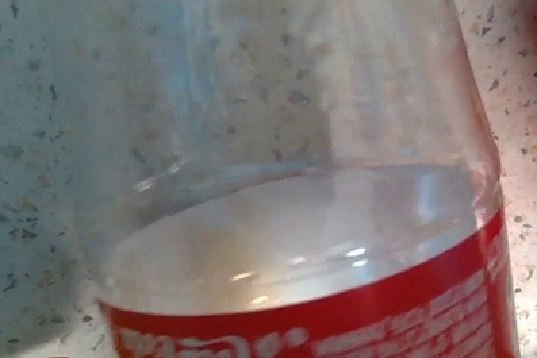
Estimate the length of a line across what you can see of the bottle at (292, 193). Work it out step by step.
True span: about 9.9 cm
Endpoints: (79, 235), (497, 153)
Apparent span = sqrt((497 - 79)^2 + (235 - 153)^2) = 426 px
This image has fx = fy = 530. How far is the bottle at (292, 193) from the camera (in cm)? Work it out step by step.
Depth = focal length * true span / apparent span = 530 * 9.9 / 426 = 12.3 cm
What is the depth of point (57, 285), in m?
0.10
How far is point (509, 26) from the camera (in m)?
0.13
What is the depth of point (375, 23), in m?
0.12
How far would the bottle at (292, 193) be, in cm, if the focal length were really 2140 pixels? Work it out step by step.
Depth = focal length * true span / apparent span = 2140 * 9.9 / 426 = 49.7 cm
